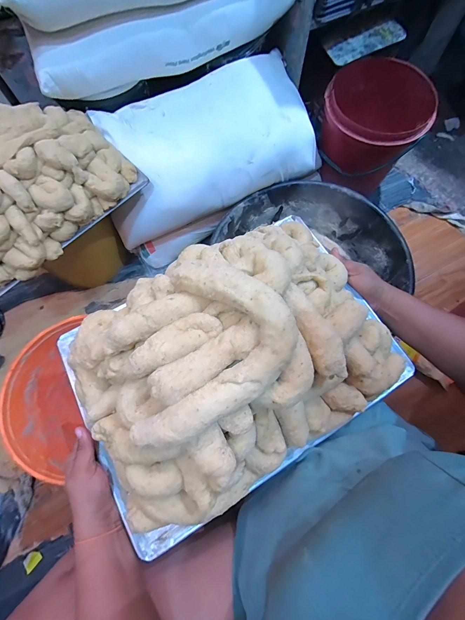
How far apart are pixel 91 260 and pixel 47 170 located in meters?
0.278

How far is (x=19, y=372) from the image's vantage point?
0.549 m

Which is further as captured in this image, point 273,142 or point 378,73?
point 378,73

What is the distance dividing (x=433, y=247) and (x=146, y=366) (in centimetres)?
107.9

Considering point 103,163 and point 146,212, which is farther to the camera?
point 146,212

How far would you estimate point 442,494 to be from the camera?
22.4cm

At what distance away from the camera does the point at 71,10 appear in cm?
59.6

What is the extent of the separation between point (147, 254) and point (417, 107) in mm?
909

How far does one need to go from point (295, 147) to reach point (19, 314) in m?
1.000

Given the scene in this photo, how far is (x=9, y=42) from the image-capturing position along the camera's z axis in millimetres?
850

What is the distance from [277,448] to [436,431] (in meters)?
0.752

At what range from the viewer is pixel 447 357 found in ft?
1.340

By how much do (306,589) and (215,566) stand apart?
237 millimetres

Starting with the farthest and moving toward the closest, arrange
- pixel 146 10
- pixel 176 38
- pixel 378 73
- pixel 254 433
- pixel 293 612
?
pixel 378 73
pixel 176 38
pixel 146 10
pixel 254 433
pixel 293 612

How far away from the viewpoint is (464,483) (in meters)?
0.223

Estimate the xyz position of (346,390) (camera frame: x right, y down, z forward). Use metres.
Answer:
(0.149, 0.105, 0.365)

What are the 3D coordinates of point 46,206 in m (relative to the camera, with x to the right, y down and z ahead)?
(-0.381, -0.213, 0.573)

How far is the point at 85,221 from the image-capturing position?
63.7 centimetres

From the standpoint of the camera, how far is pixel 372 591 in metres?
0.196

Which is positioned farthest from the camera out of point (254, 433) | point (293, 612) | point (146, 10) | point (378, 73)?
point (378, 73)

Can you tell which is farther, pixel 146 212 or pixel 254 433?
pixel 146 212

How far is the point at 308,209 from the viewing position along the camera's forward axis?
932mm

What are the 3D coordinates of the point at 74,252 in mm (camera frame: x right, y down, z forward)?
(-435, -159, 771)
